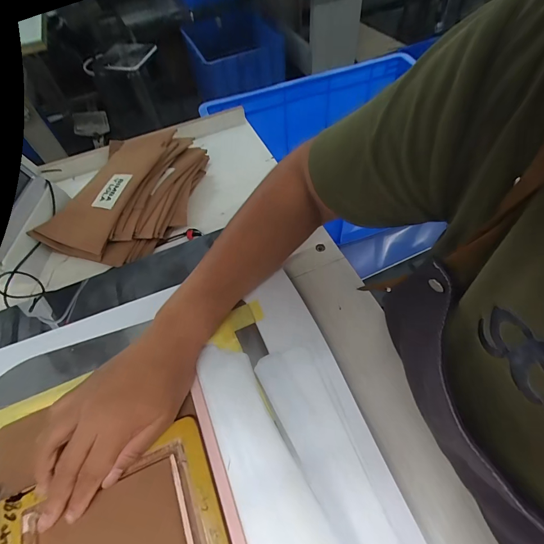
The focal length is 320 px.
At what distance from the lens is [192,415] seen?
29.5cm

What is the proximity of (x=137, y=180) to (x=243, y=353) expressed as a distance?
0.285 meters

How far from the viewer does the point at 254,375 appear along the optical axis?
1.017ft

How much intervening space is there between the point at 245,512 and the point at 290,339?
14.9cm

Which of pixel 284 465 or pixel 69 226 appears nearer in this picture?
pixel 284 465

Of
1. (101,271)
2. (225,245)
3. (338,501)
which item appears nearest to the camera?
(338,501)

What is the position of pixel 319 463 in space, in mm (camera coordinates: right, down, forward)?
(40, 161, 271)

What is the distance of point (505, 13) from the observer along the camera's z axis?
16.8 cm

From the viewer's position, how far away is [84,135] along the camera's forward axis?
2001 mm

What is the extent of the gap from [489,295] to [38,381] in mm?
401

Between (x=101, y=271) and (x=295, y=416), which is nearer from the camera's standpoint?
(x=295, y=416)

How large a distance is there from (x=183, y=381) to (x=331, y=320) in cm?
16.4

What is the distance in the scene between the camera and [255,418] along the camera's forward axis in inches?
11.39

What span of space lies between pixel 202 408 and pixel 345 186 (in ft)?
0.787

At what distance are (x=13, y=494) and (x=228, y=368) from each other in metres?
0.200

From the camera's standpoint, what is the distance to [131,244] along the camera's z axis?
16.25 inches

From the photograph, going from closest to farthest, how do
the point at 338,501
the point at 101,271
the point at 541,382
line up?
the point at 541,382
the point at 338,501
the point at 101,271

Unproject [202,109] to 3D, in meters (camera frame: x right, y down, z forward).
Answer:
(-0.156, -0.365, 0.723)

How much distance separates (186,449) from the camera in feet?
0.915

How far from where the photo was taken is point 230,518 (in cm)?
25.2

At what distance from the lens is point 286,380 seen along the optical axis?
0.307 m

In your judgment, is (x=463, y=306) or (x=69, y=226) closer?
(x=463, y=306)

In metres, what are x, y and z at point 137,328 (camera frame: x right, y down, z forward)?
(-0.146, 0.061, 0.351)
